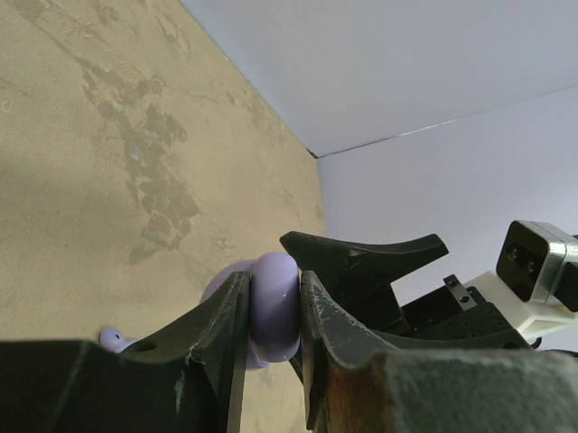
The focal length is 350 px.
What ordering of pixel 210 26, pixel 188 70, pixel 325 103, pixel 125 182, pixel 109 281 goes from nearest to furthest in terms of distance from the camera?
pixel 109 281
pixel 125 182
pixel 188 70
pixel 210 26
pixel 325 103

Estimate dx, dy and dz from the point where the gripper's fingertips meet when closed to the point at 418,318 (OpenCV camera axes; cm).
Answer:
(9.5, 4.4, 9.5)

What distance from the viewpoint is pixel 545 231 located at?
208 mm

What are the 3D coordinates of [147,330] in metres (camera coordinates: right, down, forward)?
(-0.119, 0.091, 0.285)

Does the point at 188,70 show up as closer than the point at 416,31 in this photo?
Yes

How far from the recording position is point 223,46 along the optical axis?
1.744 ft

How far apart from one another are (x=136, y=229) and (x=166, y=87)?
0.561 ft

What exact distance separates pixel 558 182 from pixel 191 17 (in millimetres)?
753

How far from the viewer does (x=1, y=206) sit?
0.667 feet

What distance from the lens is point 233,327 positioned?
0.098 meters

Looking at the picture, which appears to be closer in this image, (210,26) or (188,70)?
(188,70)

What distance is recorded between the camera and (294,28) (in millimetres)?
537

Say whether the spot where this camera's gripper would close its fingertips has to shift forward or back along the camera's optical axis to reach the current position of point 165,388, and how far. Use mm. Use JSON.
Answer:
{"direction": "back", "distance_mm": 101}

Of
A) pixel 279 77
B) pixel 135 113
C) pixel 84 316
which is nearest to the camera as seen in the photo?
pixel 84 316

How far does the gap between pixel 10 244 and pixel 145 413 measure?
0.698 feet

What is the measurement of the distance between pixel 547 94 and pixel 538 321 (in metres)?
0.791

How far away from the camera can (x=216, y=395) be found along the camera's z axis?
0.078 meters

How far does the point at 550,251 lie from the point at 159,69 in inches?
14.98

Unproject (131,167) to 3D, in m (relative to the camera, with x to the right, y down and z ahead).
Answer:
(-0.142, -0.046, 0.305)

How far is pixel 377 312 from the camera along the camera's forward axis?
0.251 meters

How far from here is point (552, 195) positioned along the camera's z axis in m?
0.716

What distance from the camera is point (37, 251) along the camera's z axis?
0.217 m

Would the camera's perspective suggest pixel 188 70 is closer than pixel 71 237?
No

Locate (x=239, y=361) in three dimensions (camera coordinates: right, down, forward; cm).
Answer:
(-1.7, 4.6, 11.3)

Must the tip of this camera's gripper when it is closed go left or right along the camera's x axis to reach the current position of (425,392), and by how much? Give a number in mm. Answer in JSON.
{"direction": "right", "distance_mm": 20}

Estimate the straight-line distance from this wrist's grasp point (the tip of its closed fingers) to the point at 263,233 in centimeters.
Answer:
37.7

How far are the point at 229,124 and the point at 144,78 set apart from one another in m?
0.160
